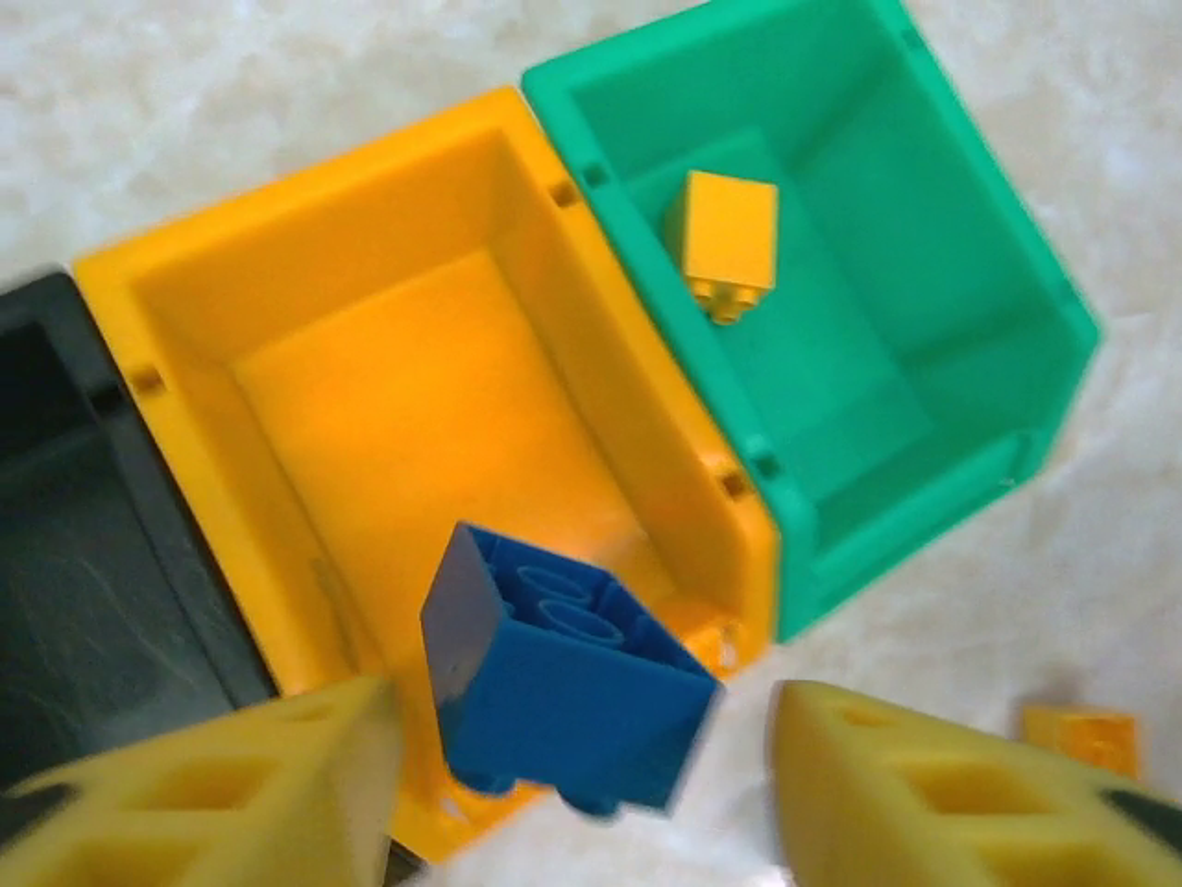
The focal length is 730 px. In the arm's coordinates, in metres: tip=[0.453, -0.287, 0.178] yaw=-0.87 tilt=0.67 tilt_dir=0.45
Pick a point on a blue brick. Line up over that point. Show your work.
Blue brick: at (564, 688)
Where the gripper would land: (585, 714)
Gap right in the picture ≈ -0.005 m
Gap up in the picture ≈ 0.005 m
Picture right, in the arm's axes = (cos(yaw), sin(yaw)) = (cos(-0.87), sin(-0.87)) = (0.645, -0.764)
Picture up, in the arm's axes = (-sin(yaw), cos(yaw)) = (0.764, 0.645)
Move = gap right × picture right + gap up × picture up = -0.005 × (0.645, -0.764) + 0.005 × (0.764, 0.645) = (0.001, 0.007) m
Target = tip + move = (0.453, -0.287) + (0.001, 0.007) = (0.454, -0.280) m
Distance to move = √(0.001² + 0.007²) = 0.007 m
Lined up before the move (within 0.02 m)? 0.007 < 0.02, so yes
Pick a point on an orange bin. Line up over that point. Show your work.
Orange bin: at (399, 342)
Where the gripper would land: (585, 714)
Gap right in the picture ≈ -0.036 m
Gap up in the picture ≈ 0.100 m
Picture right, in the arm's axes = (cos(yaw), sin(yaw)) = (cos(-0.87), sin(-0.87)) = (0.645, -0.764)
Picture up, in the arm's axes = (-sin(yaw), cos(yaw)) = (0.764, 0.645)
Move = gap right × picture right + gap up × picture up = -0.036 × (0.645, -0.764) + 0.100 × (0.764, 0.645) = (0.053, 0.092) m
Target = tip + move = (0.453, -0.287) + (0.053, 0.092) = (0.506, -0.195) m
Distance to move = √(0.053² + 0.092²) = 0.106 m
Lined up before the move (within 0.02 m)? 0.106 ≥ 0.02, so no
